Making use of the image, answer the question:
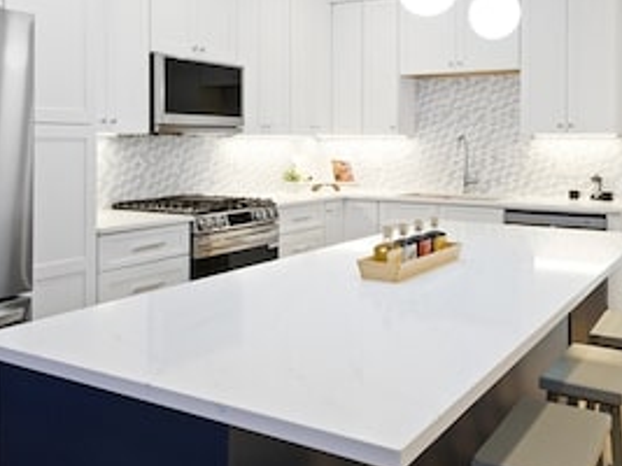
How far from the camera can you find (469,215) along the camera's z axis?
4.91 metres

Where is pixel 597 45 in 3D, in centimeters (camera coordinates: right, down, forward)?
(186, -122, 450)

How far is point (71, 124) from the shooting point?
10.4 ft

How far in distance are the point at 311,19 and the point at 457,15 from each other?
1128mm

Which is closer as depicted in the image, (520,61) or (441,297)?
(441,297)

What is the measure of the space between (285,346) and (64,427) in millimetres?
457

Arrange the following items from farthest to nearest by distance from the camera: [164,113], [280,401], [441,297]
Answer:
1. [164,113]
2. [441,297]
3. [280,401]

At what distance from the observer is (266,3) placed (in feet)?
16.1

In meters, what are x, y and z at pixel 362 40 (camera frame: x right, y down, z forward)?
(0.40, -1.51, 5.45)

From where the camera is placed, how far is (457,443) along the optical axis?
215cm

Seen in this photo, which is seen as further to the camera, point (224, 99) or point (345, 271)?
point (224, 99)

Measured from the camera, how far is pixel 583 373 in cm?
222

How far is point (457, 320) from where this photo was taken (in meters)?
1.67

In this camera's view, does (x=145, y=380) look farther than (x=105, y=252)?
No

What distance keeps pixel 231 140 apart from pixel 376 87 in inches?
47.9

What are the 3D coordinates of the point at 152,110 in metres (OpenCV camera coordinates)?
(-0.90, -0.70, 4.03)

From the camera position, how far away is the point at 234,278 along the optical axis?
2157 millimetres

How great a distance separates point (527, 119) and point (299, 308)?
352 centimetres

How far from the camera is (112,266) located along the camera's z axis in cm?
344

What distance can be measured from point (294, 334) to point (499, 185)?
13.5 feet

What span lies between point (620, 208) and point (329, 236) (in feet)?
6.44

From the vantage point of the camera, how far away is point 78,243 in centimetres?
324

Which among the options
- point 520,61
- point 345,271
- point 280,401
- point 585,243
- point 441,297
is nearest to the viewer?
point 280,401
